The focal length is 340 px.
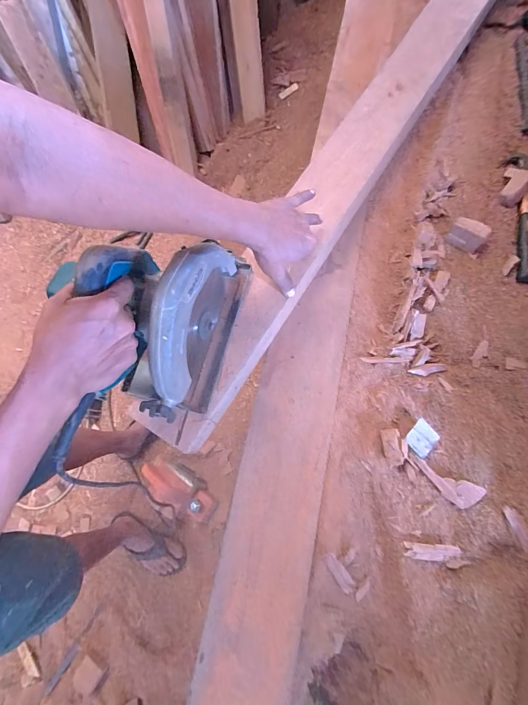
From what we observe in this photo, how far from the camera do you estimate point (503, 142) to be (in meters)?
0.69

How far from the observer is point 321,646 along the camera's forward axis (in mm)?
480

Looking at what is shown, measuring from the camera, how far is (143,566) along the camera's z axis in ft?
3.56

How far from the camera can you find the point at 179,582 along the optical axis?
105.5 cm

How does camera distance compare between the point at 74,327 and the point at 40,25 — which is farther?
the point at 40,25

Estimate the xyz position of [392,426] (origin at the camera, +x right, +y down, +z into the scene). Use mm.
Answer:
(192, 110, 507)

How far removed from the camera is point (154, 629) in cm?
104.0

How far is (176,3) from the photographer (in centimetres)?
136.0

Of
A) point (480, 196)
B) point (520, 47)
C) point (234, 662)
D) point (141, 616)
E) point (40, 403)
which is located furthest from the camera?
point (141, 616)

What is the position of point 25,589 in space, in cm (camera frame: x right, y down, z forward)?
(-37.9, 37.6, 53.8)

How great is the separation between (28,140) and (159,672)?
1.35m

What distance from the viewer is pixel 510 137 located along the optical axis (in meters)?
0.69

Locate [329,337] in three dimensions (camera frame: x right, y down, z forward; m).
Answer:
(0.109, -0.025, 0.561)

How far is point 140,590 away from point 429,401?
109.4 centimetres

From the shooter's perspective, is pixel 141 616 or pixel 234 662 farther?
pixel 141 616

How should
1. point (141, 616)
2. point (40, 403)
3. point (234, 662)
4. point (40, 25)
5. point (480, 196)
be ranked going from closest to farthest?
point (40, 403)
point (234, 662)
point (480, 196)
point (141, 616)
point (40, 25)

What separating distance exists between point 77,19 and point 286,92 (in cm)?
104.7

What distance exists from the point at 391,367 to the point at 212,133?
5.423 ft

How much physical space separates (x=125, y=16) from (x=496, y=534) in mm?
2002

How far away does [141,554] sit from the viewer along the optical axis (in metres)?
1.09

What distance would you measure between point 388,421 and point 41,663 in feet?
4.59

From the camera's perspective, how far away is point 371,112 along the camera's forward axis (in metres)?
0.64

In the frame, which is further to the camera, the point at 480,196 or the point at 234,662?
the point at 480,196
